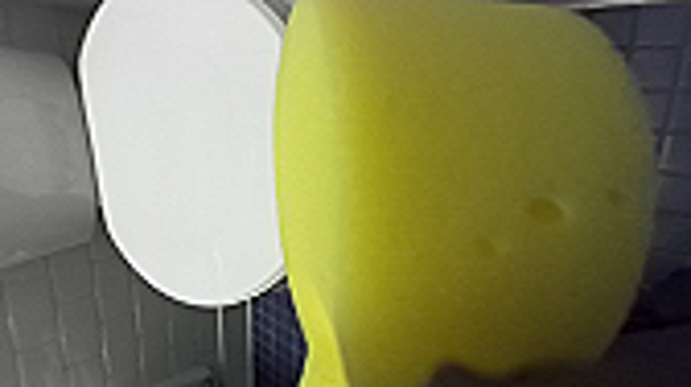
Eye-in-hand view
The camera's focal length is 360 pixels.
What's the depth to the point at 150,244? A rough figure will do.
The camera is 42 cm from the point at 150,244.
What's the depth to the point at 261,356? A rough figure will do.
The camera is 118 cm from the point at 261,356.
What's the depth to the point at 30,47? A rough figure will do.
The camera is 66 cm from the point at 30,47.
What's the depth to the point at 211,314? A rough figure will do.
The camera is 110 cm from the point at 211,314.
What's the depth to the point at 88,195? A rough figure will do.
The camera is 62 cm from the point at 88,195.
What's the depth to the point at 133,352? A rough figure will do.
The camera is 94 cm from the point at 133,352.
